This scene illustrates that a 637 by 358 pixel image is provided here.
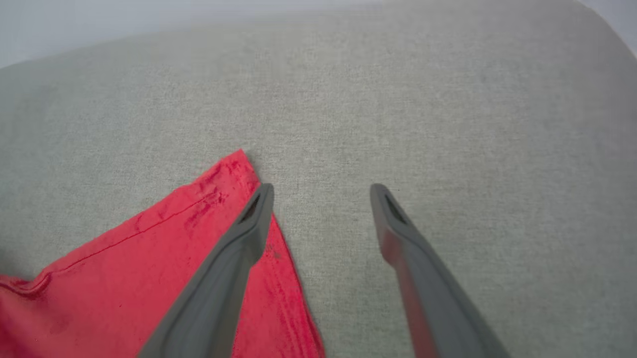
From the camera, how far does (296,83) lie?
24.0cm

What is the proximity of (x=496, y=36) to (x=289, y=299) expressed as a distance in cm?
30.8

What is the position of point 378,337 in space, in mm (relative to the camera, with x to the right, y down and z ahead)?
(39, 103, 150)

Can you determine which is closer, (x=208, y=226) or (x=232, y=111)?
(x=208, y=226)

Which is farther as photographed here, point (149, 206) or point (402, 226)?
point (149, 206)

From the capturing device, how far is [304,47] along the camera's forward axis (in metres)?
0.265

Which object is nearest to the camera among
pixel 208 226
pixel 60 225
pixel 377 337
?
pixel 377 337

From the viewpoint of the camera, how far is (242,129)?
0.225 meters

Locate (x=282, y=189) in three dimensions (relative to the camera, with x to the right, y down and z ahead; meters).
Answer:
(-0.027, 0.011, 0.193)

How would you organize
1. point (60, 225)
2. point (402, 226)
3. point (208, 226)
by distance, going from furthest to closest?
1. point (60, 225)
2. point (208, 226)
3. point (402, 226)

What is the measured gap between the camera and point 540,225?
160 millimetres

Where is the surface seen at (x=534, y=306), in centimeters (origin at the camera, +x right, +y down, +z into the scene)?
(13.6, 8.2, 14.4)

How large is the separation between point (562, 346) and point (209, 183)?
266 mm

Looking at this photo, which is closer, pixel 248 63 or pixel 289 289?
pixel 289 289

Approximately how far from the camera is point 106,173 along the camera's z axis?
0.230m

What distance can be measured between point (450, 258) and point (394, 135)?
0.330 ft

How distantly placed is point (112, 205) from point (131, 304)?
0.303 feet

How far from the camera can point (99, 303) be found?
0.179 metres

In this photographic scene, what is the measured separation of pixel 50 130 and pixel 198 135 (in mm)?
216

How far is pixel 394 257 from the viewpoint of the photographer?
0.081 metres

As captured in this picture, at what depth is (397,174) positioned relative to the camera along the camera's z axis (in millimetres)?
186

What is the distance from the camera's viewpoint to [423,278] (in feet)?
0.214

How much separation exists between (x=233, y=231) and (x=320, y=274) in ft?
0.343
